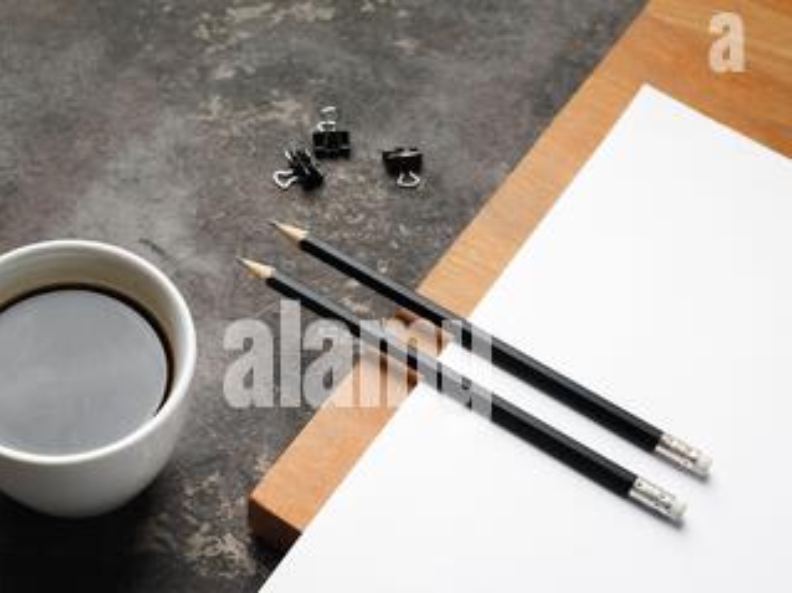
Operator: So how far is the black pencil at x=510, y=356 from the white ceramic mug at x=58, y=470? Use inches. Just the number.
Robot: 6.5
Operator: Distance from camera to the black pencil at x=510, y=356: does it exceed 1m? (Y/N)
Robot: N
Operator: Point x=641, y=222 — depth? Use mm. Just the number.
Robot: 753
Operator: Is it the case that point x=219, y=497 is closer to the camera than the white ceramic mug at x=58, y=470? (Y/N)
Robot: N
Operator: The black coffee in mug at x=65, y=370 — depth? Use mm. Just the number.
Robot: 696
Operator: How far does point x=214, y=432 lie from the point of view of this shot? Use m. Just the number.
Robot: 0.780
